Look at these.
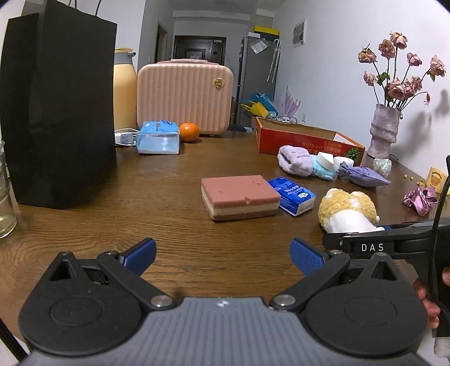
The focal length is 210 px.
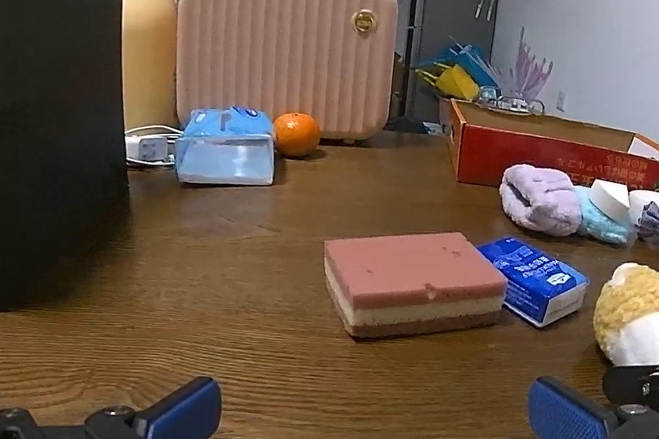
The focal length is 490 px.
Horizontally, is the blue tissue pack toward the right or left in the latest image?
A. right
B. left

A. right

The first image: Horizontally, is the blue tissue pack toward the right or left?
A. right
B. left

A. right

